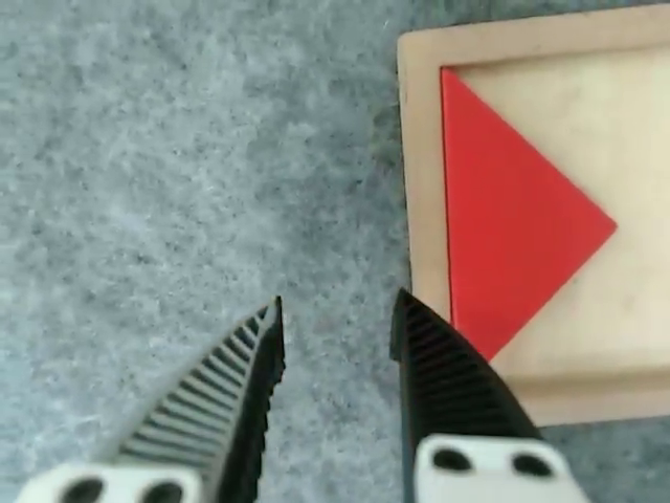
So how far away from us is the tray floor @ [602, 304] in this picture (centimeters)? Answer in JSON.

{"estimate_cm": 15.0}

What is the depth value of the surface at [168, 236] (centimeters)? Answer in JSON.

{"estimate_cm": 14.6}

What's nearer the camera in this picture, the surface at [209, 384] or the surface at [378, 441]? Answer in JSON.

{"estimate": "surface at [209, 384]"}

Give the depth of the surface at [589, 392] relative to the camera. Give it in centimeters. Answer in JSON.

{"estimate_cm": 15.2}

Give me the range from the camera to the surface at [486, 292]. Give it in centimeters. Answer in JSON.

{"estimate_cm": 14.3}

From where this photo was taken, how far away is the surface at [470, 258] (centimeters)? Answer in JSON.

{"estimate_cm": 14.0}

